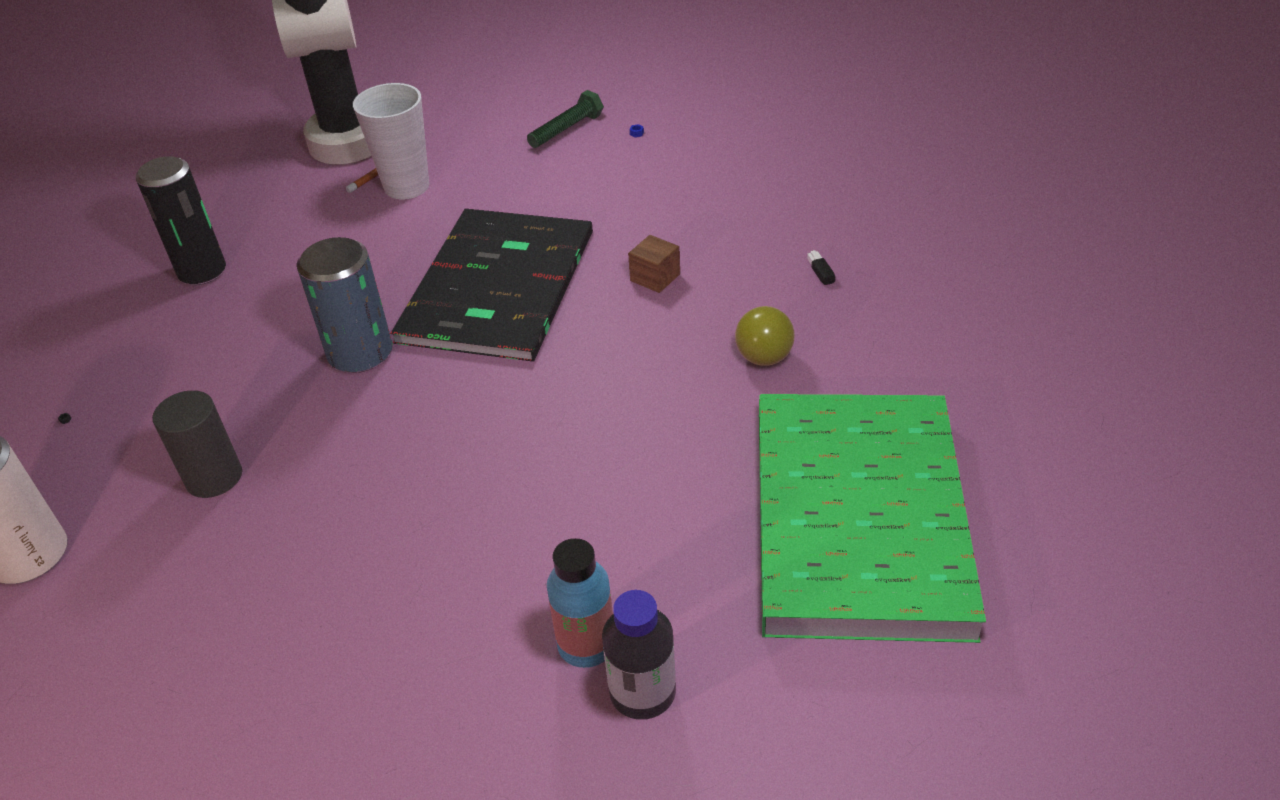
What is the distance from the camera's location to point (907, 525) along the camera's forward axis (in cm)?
91.1

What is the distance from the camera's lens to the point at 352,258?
41.30 inches

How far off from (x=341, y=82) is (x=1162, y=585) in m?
1.028

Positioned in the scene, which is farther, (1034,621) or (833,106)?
(833,106)

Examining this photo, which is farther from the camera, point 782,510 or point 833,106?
point 833,106

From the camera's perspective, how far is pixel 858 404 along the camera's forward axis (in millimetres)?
1012

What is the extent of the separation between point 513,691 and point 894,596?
0.298 metres

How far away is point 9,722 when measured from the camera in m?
0.856

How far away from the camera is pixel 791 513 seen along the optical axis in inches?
36.47

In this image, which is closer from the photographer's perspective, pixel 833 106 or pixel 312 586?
pixel 312 586

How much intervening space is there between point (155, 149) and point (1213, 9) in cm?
143.1

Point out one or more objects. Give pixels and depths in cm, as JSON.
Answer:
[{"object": "bottle", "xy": [579, 603], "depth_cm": 81.0}, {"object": "can", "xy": [181, 220], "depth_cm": 117.2}]

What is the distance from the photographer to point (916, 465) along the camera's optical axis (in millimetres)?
957

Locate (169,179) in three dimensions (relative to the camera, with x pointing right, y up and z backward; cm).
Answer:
(-47.5, 22.2, -114.3)

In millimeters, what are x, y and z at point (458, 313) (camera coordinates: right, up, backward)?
(-185, 88, -1154)

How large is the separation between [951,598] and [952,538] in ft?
0.192

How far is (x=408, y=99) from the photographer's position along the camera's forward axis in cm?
130.3

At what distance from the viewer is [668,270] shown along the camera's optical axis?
1178 millimetres
